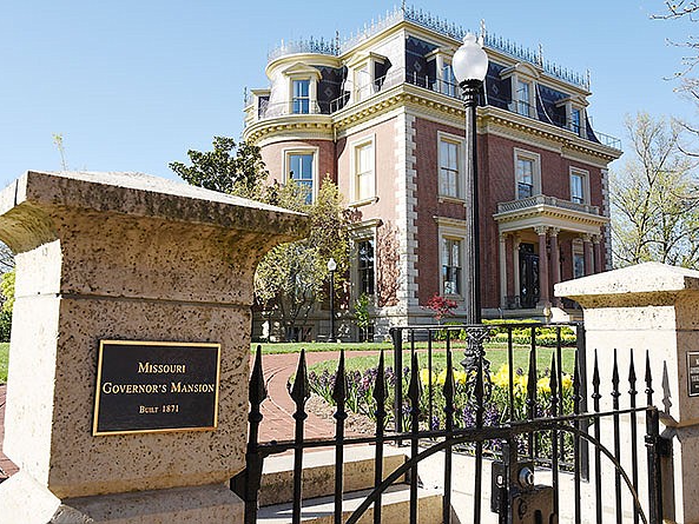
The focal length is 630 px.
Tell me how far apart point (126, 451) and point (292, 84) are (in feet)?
84.5

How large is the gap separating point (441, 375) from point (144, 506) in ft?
18.2

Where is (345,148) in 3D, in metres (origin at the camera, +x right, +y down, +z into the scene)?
(-0.14, -4.57, 25.42)

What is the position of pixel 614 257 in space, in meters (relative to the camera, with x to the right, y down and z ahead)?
(15.20, -0.27, 36.02)

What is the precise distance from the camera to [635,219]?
34.7 metres

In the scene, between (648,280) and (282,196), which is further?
(282,196)

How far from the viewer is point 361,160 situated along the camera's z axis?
82.2ft

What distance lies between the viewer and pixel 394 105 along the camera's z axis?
23245 mm

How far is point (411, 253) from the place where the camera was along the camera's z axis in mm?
22744

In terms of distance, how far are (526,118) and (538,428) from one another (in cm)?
2520

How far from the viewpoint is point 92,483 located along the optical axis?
5.27ft

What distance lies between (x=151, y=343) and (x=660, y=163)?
3610cm

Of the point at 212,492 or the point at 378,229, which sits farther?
the point at 378,229

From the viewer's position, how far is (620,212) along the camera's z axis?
117ft

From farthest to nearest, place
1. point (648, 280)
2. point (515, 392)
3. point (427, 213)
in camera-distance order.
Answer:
point (427, 213) > point (515, 392) > point (648, 280)

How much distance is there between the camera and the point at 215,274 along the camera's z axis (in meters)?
1.85

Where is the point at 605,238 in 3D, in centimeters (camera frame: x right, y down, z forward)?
(1216, -112, 2987)

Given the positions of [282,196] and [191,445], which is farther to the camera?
[282,196]

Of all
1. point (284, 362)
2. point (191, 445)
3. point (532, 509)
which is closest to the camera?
point (191, 445)

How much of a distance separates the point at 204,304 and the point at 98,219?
1.25 feet

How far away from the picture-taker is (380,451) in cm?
219

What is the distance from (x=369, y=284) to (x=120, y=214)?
75.1ft

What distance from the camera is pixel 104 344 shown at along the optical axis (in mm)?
1622
